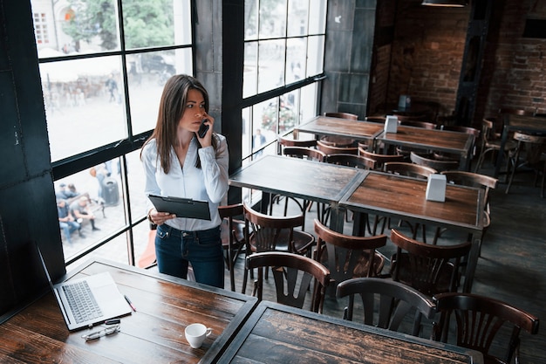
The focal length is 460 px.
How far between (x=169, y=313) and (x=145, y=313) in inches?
4.2

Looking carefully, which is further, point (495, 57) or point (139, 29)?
point (495, 57)

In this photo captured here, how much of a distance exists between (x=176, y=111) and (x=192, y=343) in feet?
3.71

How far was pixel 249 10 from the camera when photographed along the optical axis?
14.5 ft

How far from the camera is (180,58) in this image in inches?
146

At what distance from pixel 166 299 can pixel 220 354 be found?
0.44 metres

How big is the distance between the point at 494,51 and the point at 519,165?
2.16 metres

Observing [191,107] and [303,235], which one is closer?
[191,107]

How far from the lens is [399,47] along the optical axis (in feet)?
26.3

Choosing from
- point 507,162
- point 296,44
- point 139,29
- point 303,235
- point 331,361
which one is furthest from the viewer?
point 507,162

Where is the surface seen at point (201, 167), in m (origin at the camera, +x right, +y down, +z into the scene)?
(-0.38, -0.08, 2.41)

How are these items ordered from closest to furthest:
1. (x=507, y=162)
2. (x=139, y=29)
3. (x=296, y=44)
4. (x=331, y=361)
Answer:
(x=331, y=361)
(x=139, y=29)
(x=296, y=44)
(x=507, y=162)

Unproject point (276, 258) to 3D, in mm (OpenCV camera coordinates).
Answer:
(17, 415, 2484)

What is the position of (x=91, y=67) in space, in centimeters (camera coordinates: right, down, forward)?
(-108, -68, 273)

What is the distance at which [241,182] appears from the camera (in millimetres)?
3869

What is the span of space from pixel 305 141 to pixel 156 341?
3.52m

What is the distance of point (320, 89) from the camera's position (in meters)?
7.08

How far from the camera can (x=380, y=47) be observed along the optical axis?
7.28 metres

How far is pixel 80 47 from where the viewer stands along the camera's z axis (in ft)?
8.63

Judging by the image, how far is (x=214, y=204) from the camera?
2.47 m

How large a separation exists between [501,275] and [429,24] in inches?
199

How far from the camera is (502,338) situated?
129 inches

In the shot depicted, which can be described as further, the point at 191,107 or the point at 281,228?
the point at 281,228
